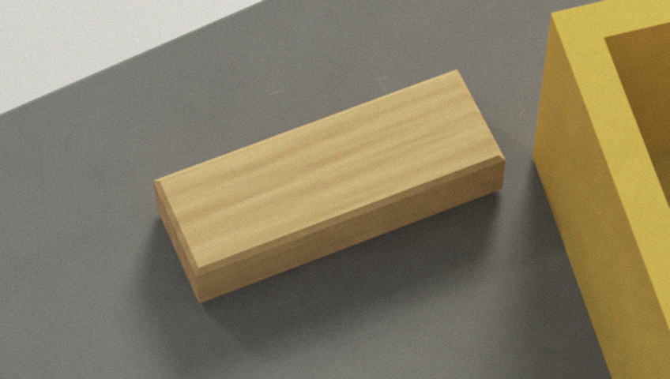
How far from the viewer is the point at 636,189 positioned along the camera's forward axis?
2.002 feet

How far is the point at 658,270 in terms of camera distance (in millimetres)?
599

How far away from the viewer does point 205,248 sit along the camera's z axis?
666 millimetres

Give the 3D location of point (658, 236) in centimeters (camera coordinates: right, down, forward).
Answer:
(8.0, 1.2, 60.4)

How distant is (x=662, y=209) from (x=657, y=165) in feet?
0.297

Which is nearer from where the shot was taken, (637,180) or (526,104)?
(637,180)

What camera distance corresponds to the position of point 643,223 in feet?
1.986

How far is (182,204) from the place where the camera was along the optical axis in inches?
26.47

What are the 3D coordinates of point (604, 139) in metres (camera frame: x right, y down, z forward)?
(0.069, -0.013, 0.617)

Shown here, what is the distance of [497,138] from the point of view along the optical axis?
2.312ft

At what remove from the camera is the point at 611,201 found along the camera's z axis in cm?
62.0

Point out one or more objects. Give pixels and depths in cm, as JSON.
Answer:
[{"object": "block", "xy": [329, 185], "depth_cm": 67.5}]

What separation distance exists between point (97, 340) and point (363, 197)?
0.084m

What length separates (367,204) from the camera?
26.46 inches

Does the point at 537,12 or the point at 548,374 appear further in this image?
the point at 537,12

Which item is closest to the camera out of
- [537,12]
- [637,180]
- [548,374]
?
[637,180]

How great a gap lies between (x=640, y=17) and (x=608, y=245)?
0.197 feet

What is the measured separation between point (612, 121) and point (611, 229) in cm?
2.8
